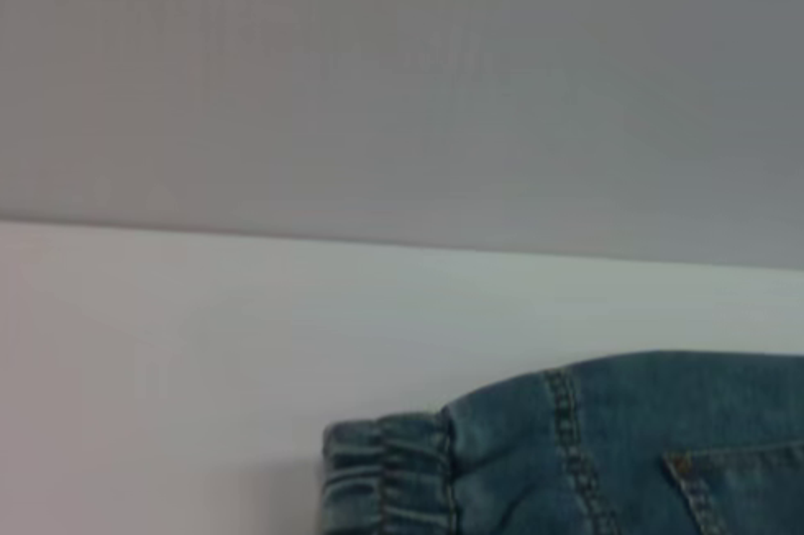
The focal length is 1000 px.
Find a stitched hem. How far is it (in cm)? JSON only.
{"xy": [388, 502], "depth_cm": 31.9}
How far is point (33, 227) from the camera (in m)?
0.430
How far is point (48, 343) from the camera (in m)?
0.377
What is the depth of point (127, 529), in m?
0.315
